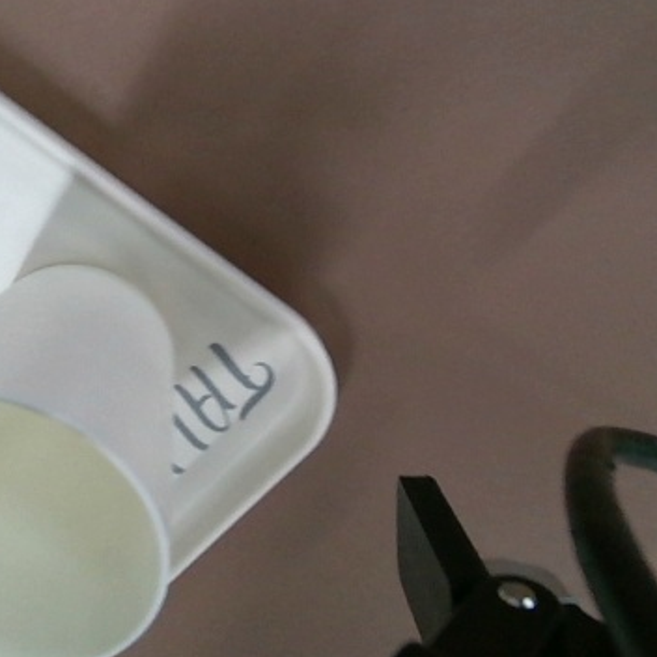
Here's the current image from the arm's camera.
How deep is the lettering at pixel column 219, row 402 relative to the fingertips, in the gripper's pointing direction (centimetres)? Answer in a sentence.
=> The axial distance from the jaws to the lettering at pixel column 219, row 402 is 6.4 centimeters.
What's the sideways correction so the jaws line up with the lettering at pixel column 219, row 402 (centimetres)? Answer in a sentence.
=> Measured left/right from the fingertips, the lettering at pixel column 219, row 402 sits 0.7 centimeters right.
